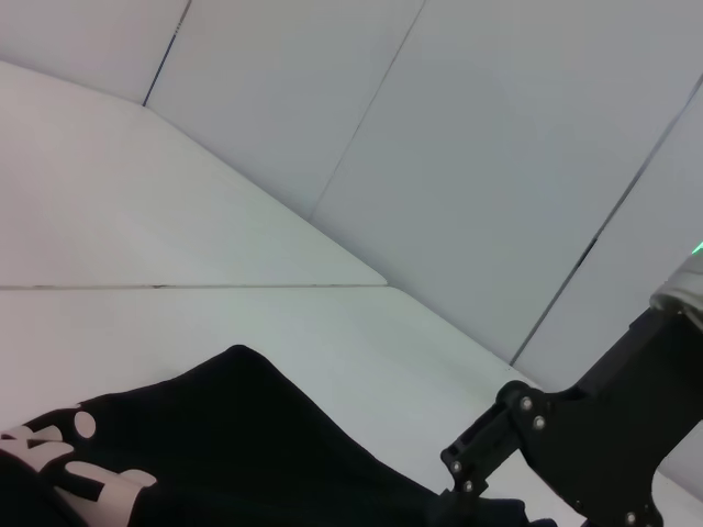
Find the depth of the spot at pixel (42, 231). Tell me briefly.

The spot at pixel (42, 231) appears at a camera distance of 21.4 inches.

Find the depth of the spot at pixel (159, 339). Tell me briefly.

The spot at pixel (159, 339) appears at a camera distance of 19.0 inches.

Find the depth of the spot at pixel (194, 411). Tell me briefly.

The spot at pixel (194, 411) appears at a camera distance of 15.7 inches.

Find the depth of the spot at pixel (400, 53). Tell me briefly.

The spot at pixel (400, 53) appears at a camera distance of 38.9 inches.

